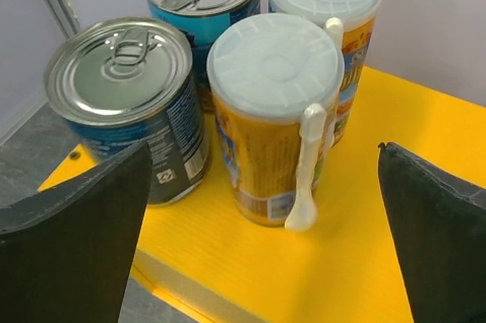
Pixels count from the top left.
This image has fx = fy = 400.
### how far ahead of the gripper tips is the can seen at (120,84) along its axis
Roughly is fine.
Still 73 mm.

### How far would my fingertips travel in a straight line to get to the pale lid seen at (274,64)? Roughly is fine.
Something like 53 mm.

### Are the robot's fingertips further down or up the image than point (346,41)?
In the image, the robot's fingertips appear further down.

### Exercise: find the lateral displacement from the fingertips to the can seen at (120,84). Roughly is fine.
It's 83 mm to the left.

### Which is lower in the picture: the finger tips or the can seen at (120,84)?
The finger tips are lower in the picture.

